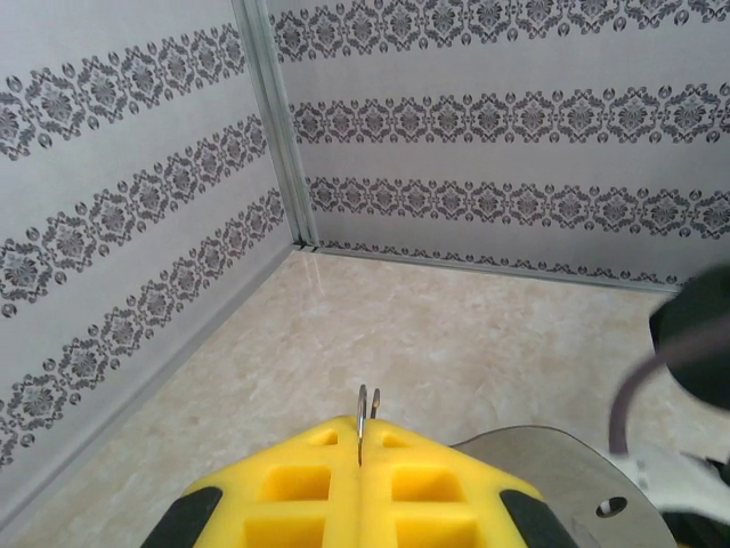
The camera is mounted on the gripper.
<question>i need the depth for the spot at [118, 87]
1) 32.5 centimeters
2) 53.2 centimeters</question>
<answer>2</answer>
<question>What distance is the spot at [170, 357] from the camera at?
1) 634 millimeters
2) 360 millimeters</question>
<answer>1</answer>
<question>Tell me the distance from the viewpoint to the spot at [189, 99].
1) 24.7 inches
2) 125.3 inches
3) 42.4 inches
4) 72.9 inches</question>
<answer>1</answer>
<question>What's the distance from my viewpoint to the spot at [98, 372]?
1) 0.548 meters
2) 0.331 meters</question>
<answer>1</answer>
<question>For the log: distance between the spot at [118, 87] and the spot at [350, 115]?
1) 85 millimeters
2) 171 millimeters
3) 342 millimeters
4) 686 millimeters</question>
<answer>3</answer>
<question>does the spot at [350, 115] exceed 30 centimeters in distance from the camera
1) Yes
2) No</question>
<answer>1</answer>
